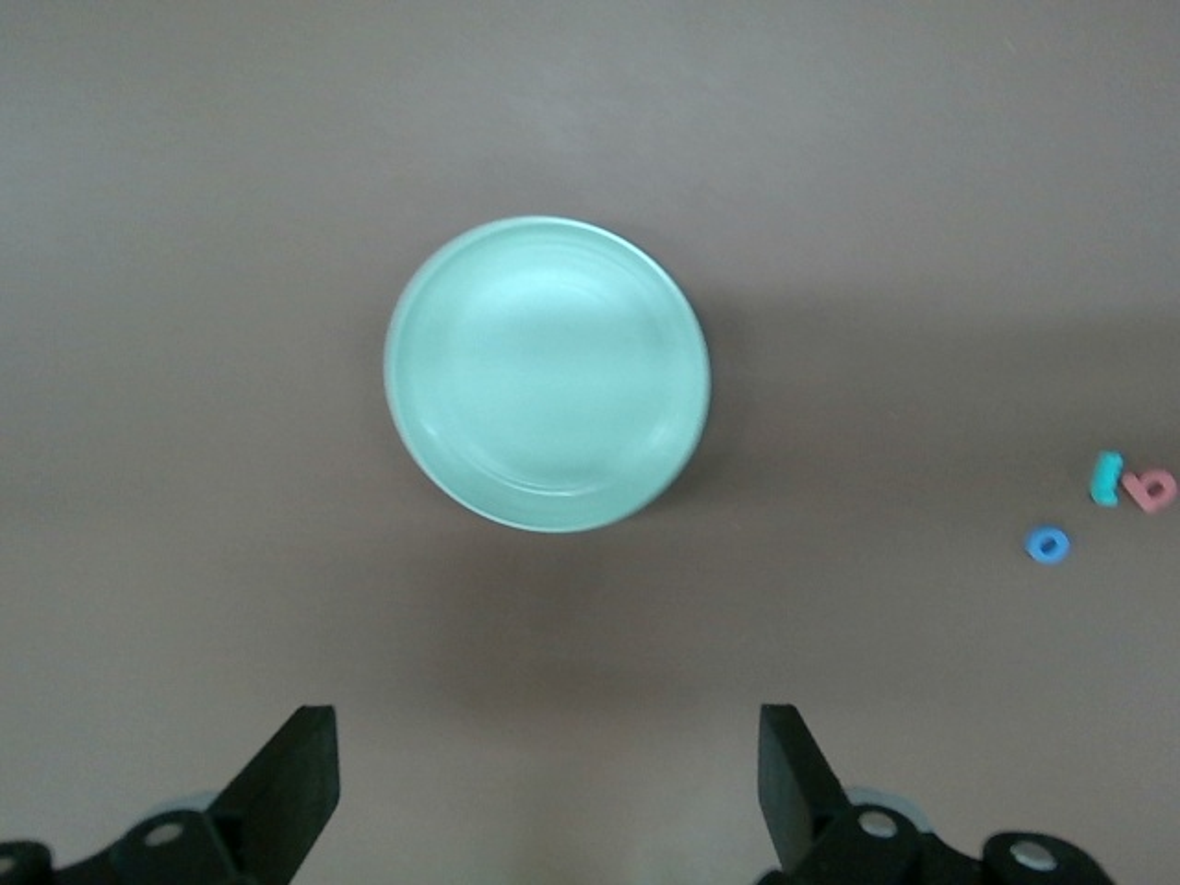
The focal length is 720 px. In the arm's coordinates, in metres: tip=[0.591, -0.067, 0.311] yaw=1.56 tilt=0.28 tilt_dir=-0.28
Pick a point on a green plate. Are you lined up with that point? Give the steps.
Green plate: pixel (546, 358)
Going straight down, the gripper lands at: (615, 374)
Offset right in the picture ≈ -0.044 m
Offset up in the picture ≈ 0.010 m
Picture right, in the arm's axes = (cos(yaw), sin(yaw)) = (cos(1.56), sin(1.56)) = (0.011, 1.000)
Picture up, in the arm's axes = (-sin(yaw), cos(yaw)) = (-1.000, 0.011)
Move = offset right × picture right + offset up × picture up = -0.044 × (0.011, 1.000) + 0.010 × (-1.000, 0.011) = (-0.010, -0.044) m
New position = tip + move = (0.591, -0.067) + (-0.010, -0.044) = (0.581, -0.111) m
Distance to move = √((-0.010)² + (-0.044)²) = 0.045 m
Lined up (within 0.02 m)? 0.045 ≥ 0.02, so no
